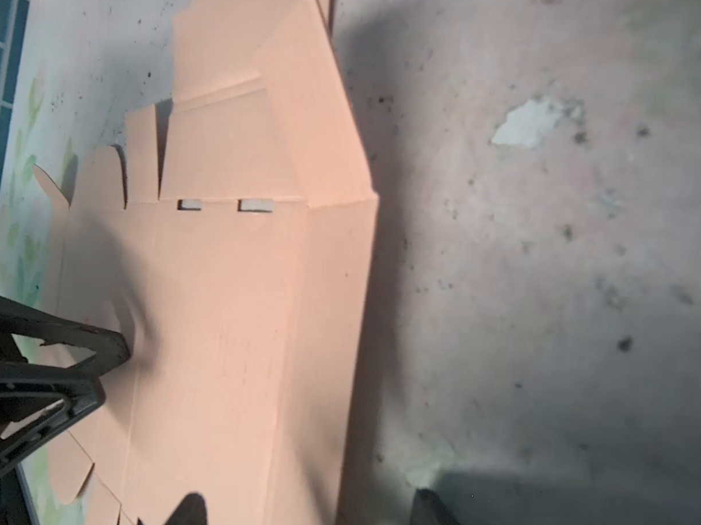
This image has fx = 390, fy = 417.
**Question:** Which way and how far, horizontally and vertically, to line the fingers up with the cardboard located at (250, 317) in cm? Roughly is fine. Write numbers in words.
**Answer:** two centimetres to the left; one centimetre up

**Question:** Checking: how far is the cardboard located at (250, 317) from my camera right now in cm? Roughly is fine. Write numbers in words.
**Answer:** fourteen centimetres

